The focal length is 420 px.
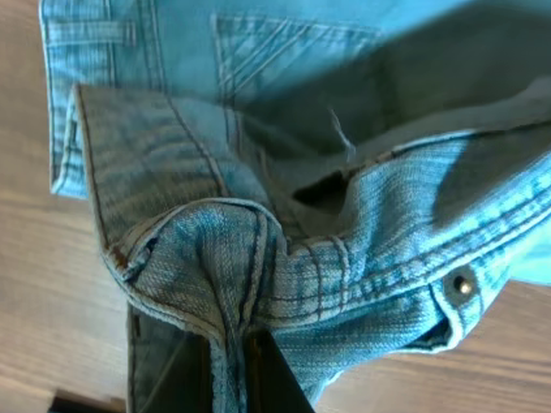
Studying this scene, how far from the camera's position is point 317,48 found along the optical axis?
286mm

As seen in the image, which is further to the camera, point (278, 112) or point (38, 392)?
point (38, 392)

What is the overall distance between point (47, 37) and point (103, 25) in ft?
0.123

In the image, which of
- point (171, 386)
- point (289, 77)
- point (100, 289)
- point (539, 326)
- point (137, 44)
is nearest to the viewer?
point (171, 386)

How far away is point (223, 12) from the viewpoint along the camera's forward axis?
27.2 centimetres

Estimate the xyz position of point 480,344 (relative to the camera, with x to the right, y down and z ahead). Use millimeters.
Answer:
(174, 118, 380)

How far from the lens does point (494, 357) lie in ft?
1.266

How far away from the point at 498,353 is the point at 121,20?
1.315 ft

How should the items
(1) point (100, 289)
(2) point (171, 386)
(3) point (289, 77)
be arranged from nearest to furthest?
(2) point (171, 386) < (3) point (289, 77) < (1) point (100, 289)

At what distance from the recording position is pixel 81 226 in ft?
1.055

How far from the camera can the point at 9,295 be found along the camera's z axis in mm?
345

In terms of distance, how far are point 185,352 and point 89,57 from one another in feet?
0.812

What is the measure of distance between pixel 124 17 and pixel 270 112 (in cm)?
11.4

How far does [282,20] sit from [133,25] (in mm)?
97

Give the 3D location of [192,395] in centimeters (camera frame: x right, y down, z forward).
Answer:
(-1.3, 2.9, 6.4)

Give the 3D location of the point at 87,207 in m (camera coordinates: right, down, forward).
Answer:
(-0.145, 0.001, 0.315)

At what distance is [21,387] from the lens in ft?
1.271

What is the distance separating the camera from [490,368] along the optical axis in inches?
15.38

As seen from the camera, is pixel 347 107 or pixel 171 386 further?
pixel 347 107

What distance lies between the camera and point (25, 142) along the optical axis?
0.293 m

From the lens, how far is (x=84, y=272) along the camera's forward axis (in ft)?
1.112

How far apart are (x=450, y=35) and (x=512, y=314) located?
0.761 ft

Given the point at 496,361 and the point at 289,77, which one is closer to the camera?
the point at 289,77
